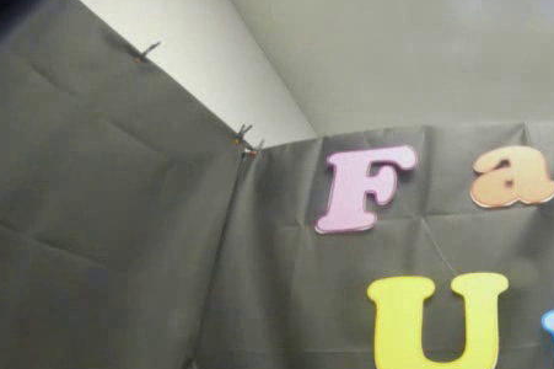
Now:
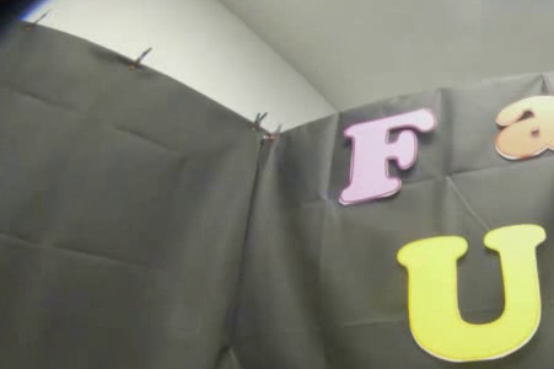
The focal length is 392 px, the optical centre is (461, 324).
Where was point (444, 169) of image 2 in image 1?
[419, 209]
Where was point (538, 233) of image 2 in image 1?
[501, 281]
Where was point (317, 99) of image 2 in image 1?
[300, 118]
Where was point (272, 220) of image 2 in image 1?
[247, 238]
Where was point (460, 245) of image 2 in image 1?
[427, 286]
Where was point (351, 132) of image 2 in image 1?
[334, 160]
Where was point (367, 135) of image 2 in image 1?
[349, 166]
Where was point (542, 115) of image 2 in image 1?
[518, 165]
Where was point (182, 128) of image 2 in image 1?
[173, 131]
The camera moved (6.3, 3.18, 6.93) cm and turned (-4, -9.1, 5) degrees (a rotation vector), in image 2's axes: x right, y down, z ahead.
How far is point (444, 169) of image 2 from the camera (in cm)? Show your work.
Match in image 1: (419, 209)
Lens distortion: too large to triangulate
Depth ≈ 98.3 cm
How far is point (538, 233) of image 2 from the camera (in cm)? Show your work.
Match in image 1: (501, 281)
Lens distortion: too large to triangulate
Depth ≈ 87.6 cm
